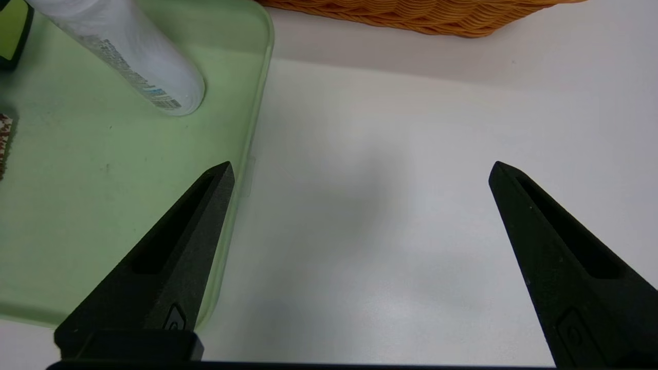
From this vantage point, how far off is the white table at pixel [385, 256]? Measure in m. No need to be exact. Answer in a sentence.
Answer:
The white table at pixel [385, 256] appears at a camera distance of 0.24 meters.
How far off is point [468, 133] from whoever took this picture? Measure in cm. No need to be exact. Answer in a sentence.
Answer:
The depth of point [468, 133] is 26 centimeters.
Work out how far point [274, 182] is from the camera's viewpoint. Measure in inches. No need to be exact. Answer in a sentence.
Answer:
Measured from the camera, point [274, 182] is 10 inches away.
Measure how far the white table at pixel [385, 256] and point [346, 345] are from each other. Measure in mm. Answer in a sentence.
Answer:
The white table at pixel [385, 256] and point [346, 345] sit about 65 millimeters from each other.
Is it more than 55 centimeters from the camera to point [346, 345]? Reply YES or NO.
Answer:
NO
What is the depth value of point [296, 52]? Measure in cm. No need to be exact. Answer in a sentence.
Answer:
The camera is separated from point [296, 52] by 27 centimeters.
